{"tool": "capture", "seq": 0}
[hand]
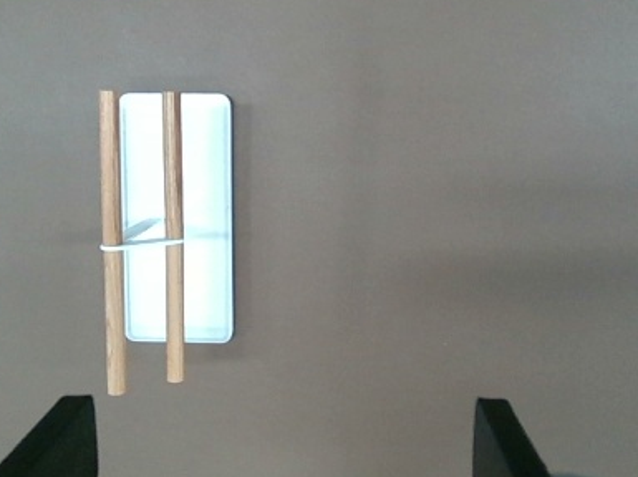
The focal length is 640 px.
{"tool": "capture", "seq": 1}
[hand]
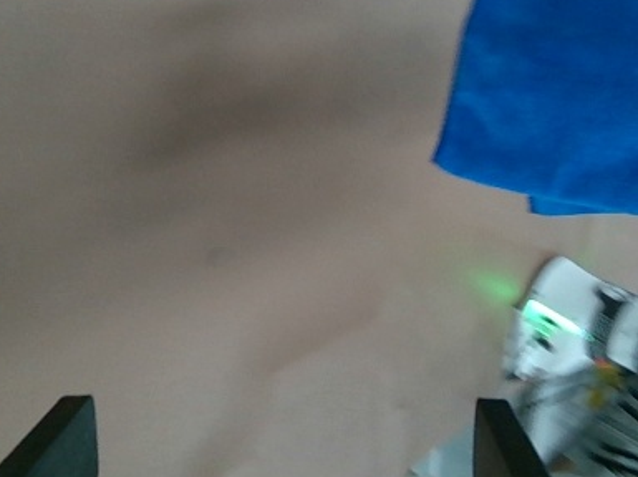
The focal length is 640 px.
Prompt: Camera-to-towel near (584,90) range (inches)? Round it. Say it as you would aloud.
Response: Fourteen inches.

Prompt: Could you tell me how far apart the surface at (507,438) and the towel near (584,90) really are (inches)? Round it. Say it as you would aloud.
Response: Eleven inches.

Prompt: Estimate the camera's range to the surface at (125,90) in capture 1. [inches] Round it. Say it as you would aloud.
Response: Twenty inches.

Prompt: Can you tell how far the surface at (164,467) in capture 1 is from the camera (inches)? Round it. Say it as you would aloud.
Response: Twenty-seven inches.

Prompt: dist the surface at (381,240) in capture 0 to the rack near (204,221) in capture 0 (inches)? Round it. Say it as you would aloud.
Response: Seven inches.

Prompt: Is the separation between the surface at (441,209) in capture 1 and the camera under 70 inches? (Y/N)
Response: Y.

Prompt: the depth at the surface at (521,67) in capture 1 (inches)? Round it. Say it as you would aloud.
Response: Fourteen inches.

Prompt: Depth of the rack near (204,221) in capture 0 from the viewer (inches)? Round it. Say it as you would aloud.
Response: Twenty-four inches.

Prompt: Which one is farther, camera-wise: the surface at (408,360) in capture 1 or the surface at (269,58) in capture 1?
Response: The surface at (408,360) in capture 1.

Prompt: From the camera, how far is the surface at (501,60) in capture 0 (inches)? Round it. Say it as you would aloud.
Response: Twenty-three inches.

